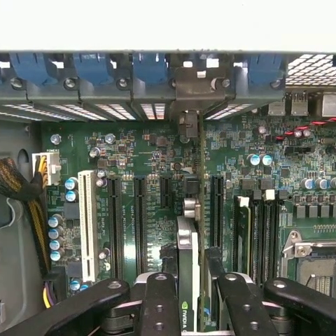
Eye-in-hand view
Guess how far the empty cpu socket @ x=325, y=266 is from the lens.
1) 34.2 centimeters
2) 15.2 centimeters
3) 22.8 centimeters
3

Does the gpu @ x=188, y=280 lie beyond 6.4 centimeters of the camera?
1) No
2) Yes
2

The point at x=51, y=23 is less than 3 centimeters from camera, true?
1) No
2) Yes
1

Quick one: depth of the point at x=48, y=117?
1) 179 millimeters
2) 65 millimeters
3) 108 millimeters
1

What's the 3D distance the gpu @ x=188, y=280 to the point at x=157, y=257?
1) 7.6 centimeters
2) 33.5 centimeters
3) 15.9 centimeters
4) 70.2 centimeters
1

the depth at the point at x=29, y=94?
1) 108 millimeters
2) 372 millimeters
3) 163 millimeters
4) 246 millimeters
1

